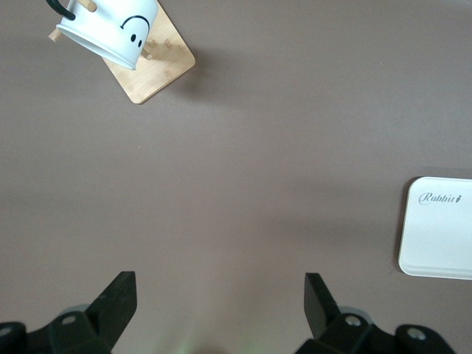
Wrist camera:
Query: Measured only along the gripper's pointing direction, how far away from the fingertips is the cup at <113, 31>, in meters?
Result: I'd say 0.173m.
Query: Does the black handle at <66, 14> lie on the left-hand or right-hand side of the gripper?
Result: Should be left.
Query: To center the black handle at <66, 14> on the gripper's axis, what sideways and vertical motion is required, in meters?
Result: Move the gripper 0.174m left and 0.227m up.
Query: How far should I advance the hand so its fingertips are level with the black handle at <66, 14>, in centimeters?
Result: 16.0cm or so.
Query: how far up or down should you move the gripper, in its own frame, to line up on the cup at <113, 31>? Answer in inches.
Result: Shift 8.5in up.
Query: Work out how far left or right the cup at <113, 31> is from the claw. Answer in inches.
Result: About 5.1in left.
